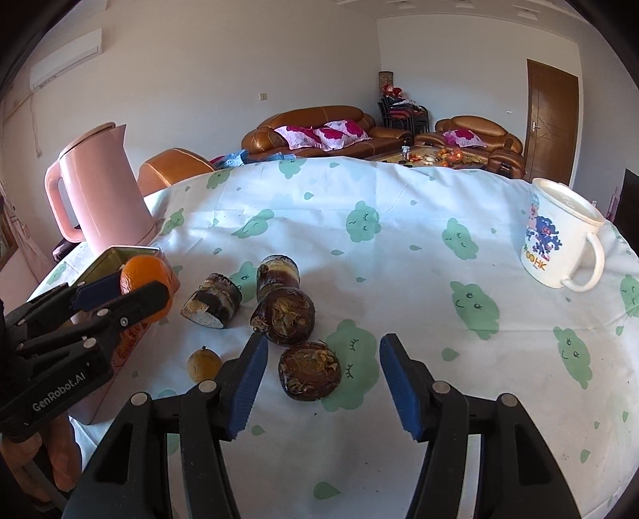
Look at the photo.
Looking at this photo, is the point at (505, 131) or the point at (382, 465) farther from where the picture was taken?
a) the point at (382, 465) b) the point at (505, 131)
b

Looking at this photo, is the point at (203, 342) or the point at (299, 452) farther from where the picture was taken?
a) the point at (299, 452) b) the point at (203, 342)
b

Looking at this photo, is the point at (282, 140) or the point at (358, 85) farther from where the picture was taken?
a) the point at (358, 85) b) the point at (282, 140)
a

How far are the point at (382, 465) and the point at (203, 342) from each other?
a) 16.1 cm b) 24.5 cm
a

